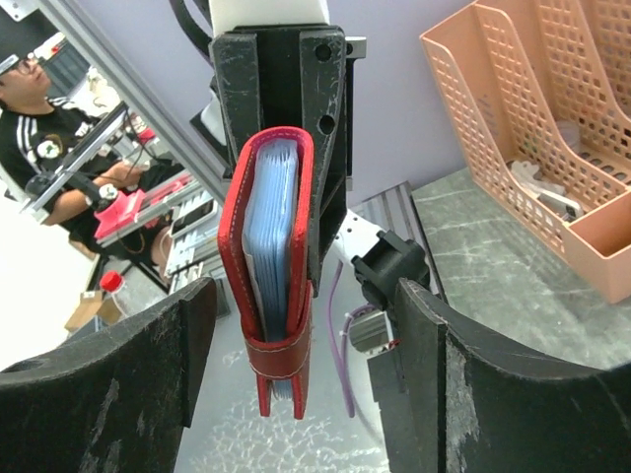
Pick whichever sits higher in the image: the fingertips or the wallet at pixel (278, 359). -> The fingertips
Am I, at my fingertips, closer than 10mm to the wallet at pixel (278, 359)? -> No
